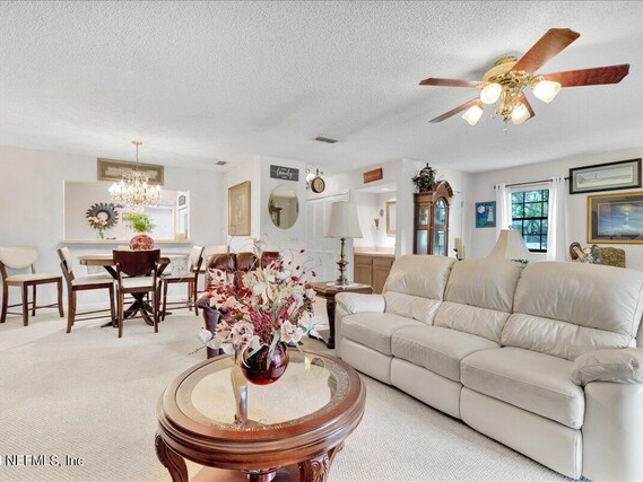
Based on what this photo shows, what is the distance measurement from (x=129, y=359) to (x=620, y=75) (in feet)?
13.2

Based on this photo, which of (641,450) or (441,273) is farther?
(441,273)

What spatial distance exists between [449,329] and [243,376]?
166 cm

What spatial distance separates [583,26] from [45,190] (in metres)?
6.32

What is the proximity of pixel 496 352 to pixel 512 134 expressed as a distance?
2959 millimetres

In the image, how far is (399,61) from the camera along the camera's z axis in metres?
2.25

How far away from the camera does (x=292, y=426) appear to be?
3.78 feet

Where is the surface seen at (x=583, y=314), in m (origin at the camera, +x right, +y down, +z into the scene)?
(1.57, 0.44, 1.98)

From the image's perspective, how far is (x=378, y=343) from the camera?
2480mm

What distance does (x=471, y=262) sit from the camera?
271cm

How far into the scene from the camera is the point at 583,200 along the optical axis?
4.81m

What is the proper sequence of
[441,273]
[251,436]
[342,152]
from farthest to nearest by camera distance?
[342,152] → [441,273] → [251,436]

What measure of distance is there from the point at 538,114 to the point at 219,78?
2.99 m

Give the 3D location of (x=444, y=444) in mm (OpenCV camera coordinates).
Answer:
(671, 1108, 1798)

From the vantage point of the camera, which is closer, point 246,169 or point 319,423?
point 319,423

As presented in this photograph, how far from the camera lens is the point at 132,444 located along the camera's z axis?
1764 mm

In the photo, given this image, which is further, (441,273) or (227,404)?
(441,273)

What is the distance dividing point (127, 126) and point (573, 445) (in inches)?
177

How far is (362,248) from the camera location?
6655mm

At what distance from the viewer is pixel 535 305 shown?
2.20 m

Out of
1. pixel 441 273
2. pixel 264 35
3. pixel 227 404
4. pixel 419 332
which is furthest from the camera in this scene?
pixel 441 273

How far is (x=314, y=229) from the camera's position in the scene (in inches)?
267

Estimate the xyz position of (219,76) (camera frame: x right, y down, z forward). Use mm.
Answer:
(-761, -1233, 2472)
